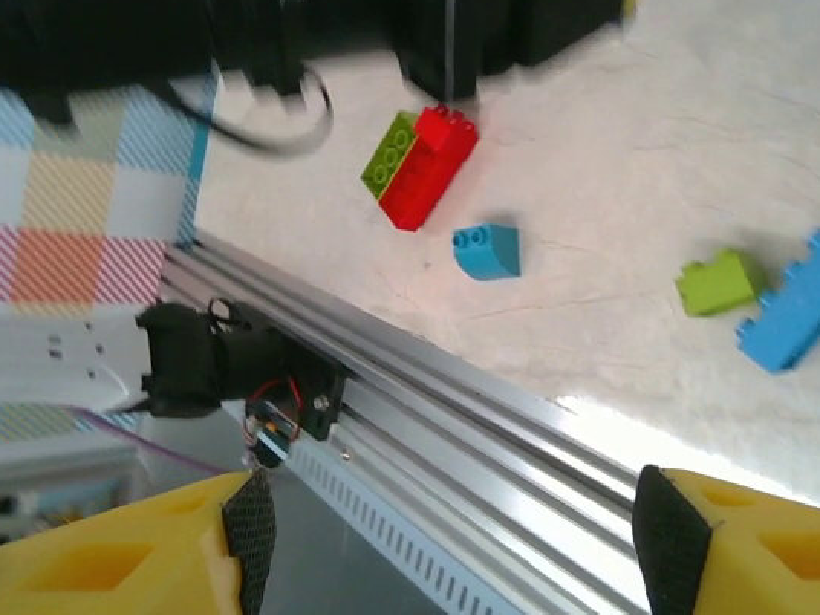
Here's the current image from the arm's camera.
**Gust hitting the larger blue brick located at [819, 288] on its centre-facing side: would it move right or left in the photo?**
right

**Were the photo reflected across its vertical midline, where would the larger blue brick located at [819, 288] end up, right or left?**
left

